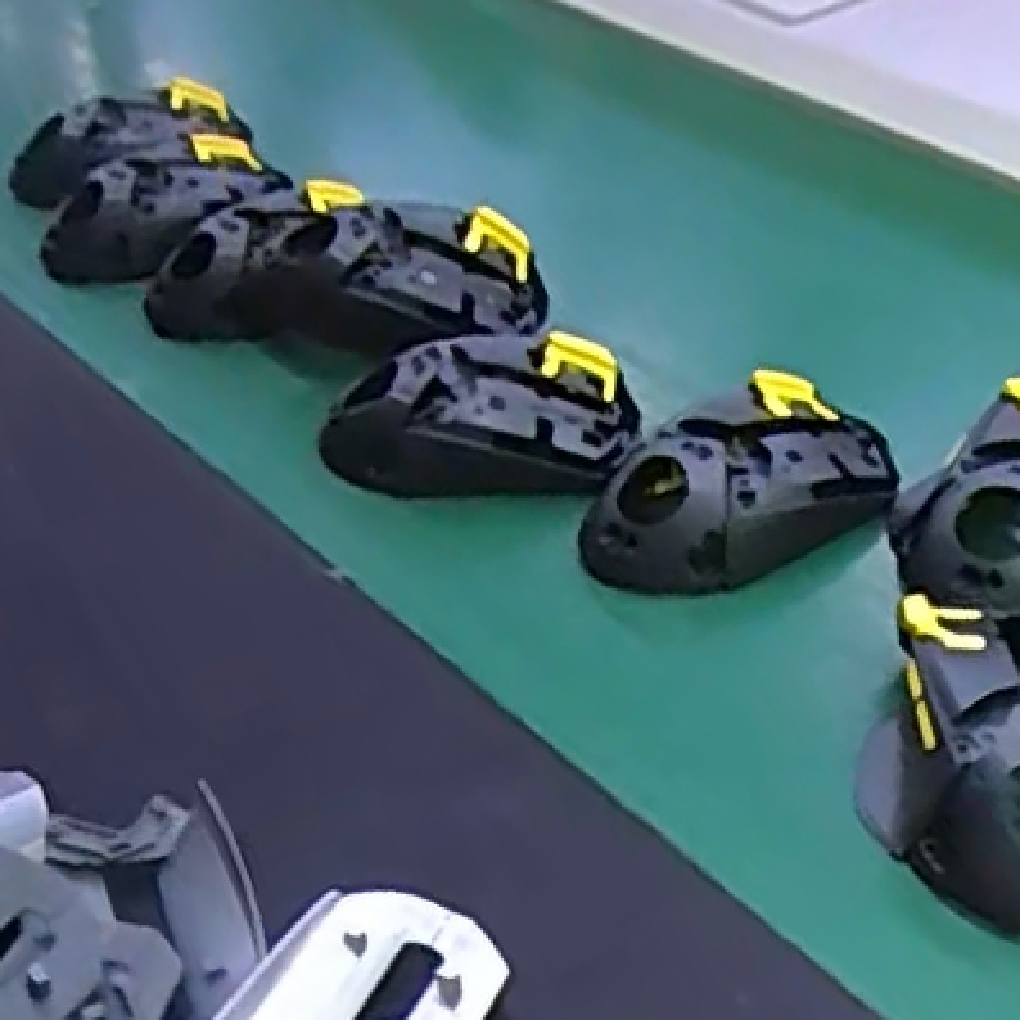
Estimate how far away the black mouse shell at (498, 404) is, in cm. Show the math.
Opposite edges: (319, 433), (640, 423)
Physical size ~ 11.8 cm
Size in the image = sqrt((640 - 319)**2 + (433 - 423)**2) = 321 px
Focal length ~ 1500 px
Distance = focal length * physical size / size in the image = 1500 * 11.8 / 321 = 55.1 cm
